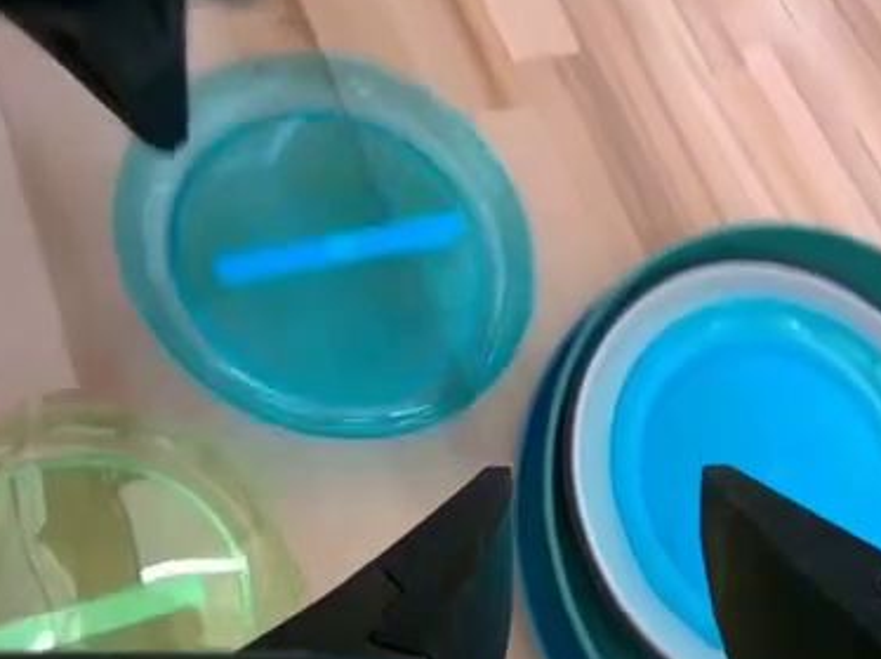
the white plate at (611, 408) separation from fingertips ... 19.4 centimetres
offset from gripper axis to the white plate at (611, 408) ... right 1.5 centimetres, down 6.8 centimetres
